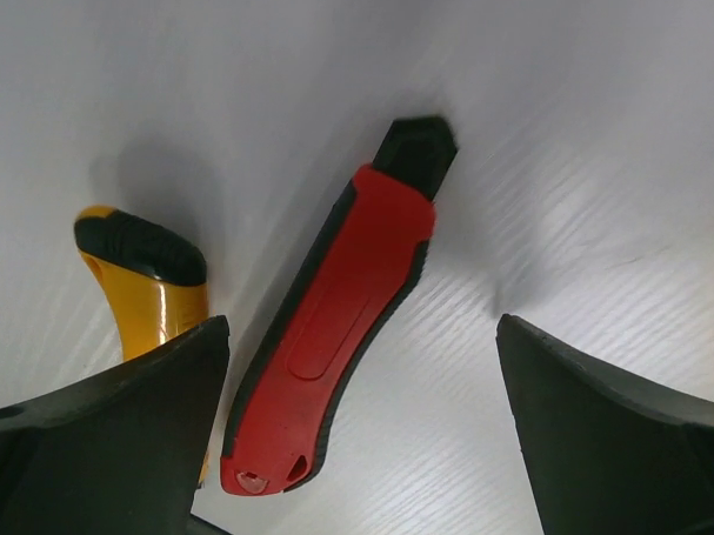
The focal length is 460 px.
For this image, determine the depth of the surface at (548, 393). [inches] 4.2
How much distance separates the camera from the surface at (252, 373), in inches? 6.3
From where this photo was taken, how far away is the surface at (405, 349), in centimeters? 16.6
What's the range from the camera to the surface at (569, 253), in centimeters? 14.1
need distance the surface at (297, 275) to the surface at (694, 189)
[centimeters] 11.9
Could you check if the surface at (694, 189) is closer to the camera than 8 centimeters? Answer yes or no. no
